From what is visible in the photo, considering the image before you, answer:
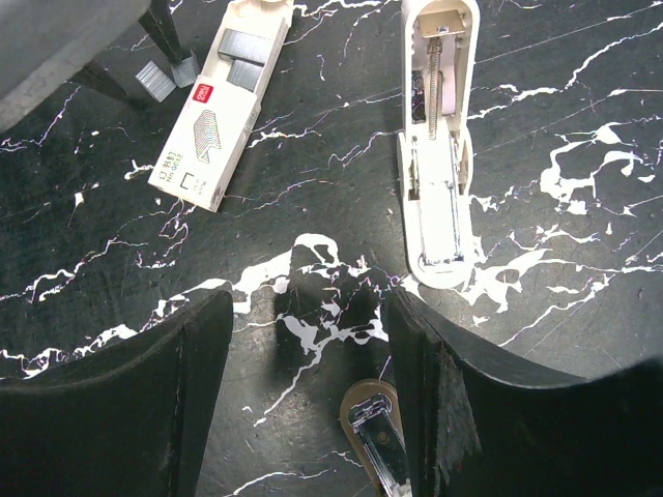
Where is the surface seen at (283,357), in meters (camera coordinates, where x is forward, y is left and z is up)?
(0.184, 0.022, -0.048)

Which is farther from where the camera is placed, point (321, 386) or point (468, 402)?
point (321, 386)

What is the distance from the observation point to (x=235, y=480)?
182mm

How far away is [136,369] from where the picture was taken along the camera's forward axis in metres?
0.076

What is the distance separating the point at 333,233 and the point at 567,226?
3.97 inches

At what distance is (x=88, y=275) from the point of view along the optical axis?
0.199 metres

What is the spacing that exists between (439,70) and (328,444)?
156 mm

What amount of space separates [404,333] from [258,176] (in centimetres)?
10.5

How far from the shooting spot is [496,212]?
0.177 metres

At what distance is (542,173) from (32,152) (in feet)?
0.815

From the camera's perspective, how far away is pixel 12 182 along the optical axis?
208 mm

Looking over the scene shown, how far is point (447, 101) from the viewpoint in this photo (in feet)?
0.488

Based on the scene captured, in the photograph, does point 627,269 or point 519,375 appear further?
point 627,269

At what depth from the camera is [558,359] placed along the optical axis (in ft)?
0.555

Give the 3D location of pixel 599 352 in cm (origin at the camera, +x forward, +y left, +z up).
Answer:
(16.7, -11.1, -4.2)

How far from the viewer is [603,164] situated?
0.173 metres

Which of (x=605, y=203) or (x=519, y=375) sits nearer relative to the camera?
(x=519, y=375)

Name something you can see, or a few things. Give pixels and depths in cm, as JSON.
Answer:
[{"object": "white stapler", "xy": [440, 155], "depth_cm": 16.2}, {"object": "chrome plate", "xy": [373, 440], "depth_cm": 16.4}, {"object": "pack", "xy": [215, 104], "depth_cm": 17.6}]
